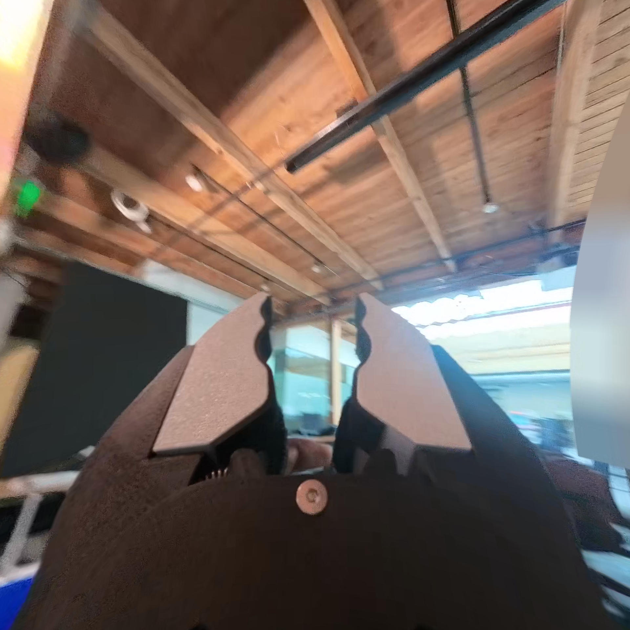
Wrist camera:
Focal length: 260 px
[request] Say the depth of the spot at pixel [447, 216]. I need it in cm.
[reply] approx. 346.8 centimetres
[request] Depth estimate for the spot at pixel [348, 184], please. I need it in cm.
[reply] approx. 305.5 centimetres
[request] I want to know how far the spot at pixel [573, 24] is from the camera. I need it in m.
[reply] approx. 1.629 metres
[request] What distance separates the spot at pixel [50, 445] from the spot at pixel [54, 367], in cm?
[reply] approx. 13.9 centimetres
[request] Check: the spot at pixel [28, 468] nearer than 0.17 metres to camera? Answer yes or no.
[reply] no
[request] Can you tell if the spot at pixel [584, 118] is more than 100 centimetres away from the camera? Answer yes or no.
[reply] yes
